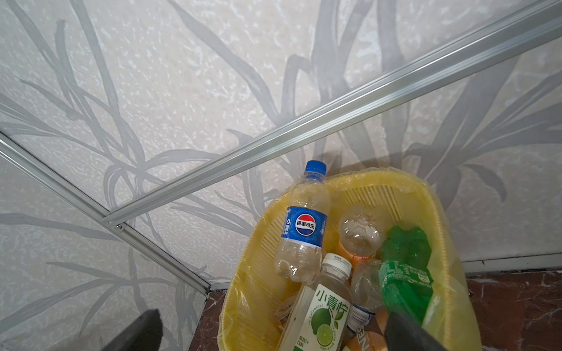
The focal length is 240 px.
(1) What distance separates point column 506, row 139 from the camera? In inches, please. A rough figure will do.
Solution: About 13 in
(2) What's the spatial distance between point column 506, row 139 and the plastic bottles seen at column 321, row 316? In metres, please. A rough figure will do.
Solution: About 0.32 m
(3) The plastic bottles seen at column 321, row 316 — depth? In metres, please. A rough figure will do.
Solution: About 0.30 m
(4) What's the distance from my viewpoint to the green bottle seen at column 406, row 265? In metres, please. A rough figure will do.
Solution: About 0.28 m
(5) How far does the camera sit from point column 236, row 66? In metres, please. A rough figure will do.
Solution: About 0.33 m
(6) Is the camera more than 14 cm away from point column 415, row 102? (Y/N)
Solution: Y
